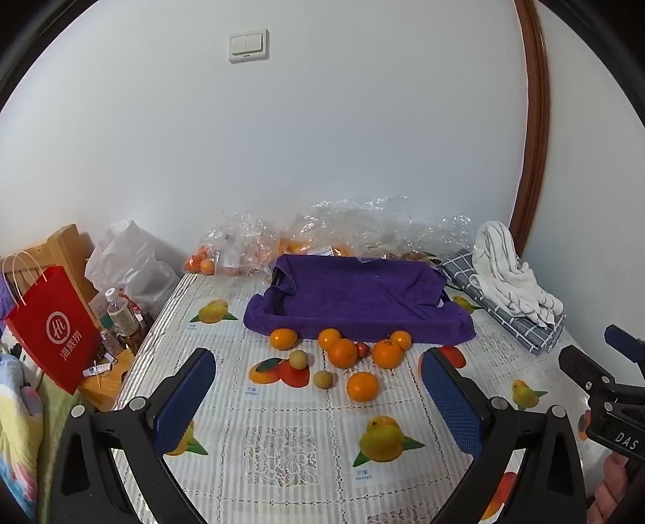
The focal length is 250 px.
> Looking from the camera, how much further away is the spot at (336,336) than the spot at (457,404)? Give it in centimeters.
Estimated 28.0cm.
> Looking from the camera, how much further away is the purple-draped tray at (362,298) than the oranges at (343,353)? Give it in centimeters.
Estimated 14.1cm.
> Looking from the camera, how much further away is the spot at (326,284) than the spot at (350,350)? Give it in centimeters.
Estimated 17.2cm.
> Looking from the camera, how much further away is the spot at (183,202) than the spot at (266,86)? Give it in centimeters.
Estimated 14.3cm.
